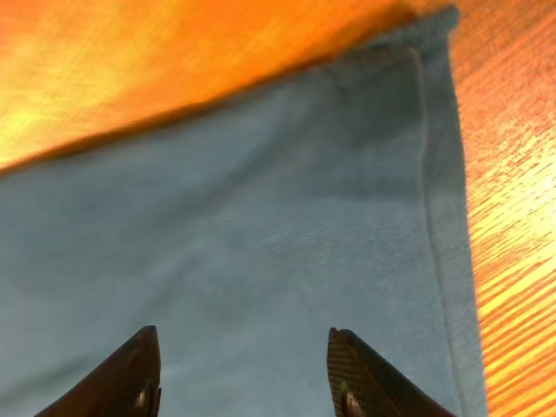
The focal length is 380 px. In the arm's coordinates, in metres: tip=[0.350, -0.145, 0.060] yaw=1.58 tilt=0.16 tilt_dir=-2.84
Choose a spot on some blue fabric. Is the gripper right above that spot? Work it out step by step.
Blue fabric: pixel (247, 229)
Where the gripper would land: (261, 240)
Error right in the image: about -0.006 m
Error up in the image: about 0.004 m
Image right, in the arm's axes = (cos(yaw), sin(yaw)) = (cos(1.58), sin(1.58)) = (-0.009, 1.000)
Image up, in the arm's axes = (-sin(yaw), cos(yaw)) = (-1.000, -0.009)
Move = error right * image right + error up * image up = -0.006 * (-0.009, 1.000) + 0.004 * (-1.000, -0.009) = (-0.004, -0.006) m
New position = tip + move = (0.350, -0.145) + (-0.004, -0.006) = (0.346, -0.151) m
Length of the move = sqrt((-0.004)^2 + (-0.006)^2) = 0.007 m
Lined up (within 0.02 m)? 0.007 < 0.02, so yes
